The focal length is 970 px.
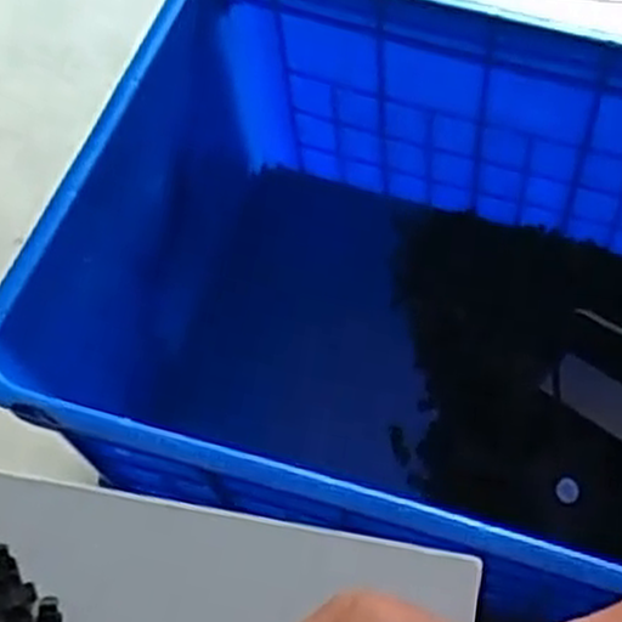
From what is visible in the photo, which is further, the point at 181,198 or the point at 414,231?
the point at 414,231

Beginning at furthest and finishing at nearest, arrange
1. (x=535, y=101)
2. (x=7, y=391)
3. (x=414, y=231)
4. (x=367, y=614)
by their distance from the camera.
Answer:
(x=414, y=231) > (x=535, y=101) > (x=7, y=391) > (x=367, y=614)

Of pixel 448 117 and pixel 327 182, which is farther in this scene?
pixel 327 182

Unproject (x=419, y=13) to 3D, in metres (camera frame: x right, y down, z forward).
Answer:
(0.090, -0.245, 0.782)

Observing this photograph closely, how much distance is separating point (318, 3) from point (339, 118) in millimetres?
152

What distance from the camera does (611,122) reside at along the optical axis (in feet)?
2.586

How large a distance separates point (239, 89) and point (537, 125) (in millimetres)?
299

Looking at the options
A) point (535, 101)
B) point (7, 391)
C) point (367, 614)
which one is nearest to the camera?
point (367, 614)

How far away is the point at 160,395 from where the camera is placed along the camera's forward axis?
853 mm

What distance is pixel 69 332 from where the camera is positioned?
2.647 ft

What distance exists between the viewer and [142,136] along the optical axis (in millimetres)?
825

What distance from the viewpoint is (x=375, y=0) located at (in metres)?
0.786

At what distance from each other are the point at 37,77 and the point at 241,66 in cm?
38.3

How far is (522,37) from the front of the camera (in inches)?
30.01

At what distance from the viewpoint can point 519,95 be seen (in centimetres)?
79.7

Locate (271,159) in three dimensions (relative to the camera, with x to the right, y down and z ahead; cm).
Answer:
(-4.0, -16.0, 102.7)

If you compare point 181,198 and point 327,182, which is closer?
point 181,198

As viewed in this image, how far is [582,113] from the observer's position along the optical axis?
79.1 cm

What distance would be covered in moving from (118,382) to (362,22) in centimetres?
36.2

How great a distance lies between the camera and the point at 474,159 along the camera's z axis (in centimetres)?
90.5

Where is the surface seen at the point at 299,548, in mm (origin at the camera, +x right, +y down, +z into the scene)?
(-3, 78, 333)

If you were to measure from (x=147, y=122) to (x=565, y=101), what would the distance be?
348 mm

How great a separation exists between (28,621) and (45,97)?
95.4cm
